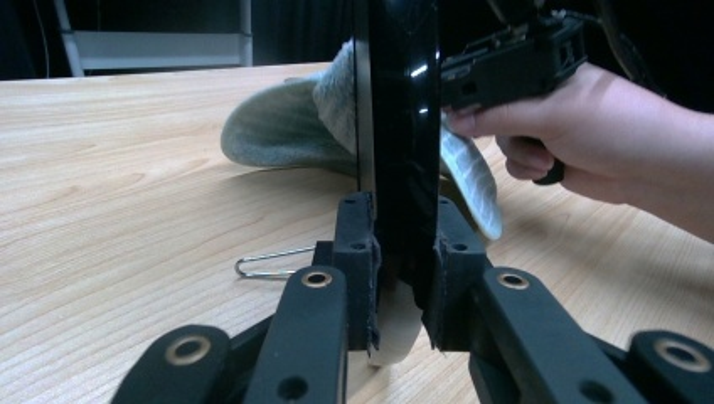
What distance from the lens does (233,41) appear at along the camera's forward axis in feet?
5.813

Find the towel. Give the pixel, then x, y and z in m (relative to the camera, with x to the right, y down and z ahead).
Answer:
(287, 127), at (-0.056, -0.060, 0.288)

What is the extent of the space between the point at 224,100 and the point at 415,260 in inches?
15.84

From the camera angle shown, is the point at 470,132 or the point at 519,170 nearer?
the point at 470,132

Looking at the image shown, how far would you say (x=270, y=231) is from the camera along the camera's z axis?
0.247 m

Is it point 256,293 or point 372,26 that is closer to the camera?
point 372,26

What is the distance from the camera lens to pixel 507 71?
21.1cm

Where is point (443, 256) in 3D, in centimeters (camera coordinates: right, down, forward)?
(1.9, 1.2, 7.9)

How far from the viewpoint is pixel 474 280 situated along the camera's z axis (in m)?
0.078

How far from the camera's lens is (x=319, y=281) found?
0.074 m

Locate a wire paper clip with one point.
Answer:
[260,275]

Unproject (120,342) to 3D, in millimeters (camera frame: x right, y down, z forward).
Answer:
(-109, 64, 167)

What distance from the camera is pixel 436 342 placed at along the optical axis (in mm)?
84

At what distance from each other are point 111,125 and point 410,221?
35.2 cm

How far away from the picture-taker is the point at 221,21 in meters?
1.746

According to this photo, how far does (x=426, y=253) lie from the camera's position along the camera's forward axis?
0.085 metres

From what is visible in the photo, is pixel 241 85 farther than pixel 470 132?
Yes

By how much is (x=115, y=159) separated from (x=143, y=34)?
161.0cm

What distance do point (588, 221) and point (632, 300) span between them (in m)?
0.096
